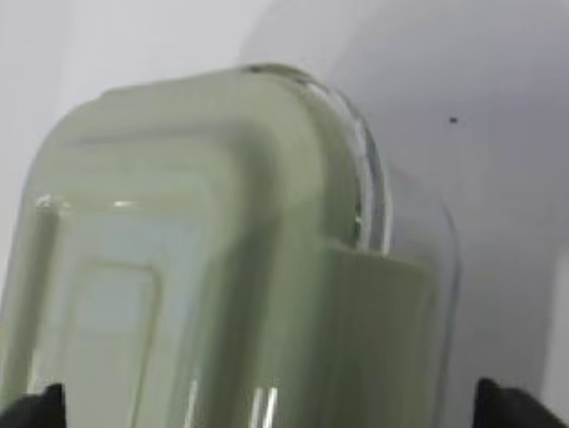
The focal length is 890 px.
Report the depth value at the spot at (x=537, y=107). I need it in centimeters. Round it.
18 centimeters.
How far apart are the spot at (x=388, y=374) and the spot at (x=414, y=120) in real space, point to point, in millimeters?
79 millimeters.
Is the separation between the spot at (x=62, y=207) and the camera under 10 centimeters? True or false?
False.
